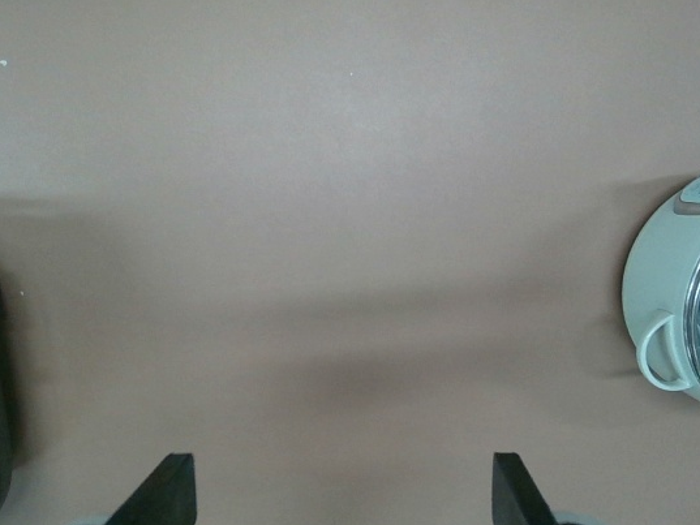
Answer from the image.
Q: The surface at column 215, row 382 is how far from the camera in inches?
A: 23 inches, roughly.
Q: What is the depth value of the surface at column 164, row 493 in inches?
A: It's 5 inches away.
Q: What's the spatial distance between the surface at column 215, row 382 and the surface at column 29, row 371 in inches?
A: That's roughly 8 inches.
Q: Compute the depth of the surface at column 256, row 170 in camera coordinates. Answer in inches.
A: Approximately 21 inches.
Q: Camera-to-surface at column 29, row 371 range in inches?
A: 23 inches.
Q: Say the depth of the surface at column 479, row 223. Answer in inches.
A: Approximately 21 inches.
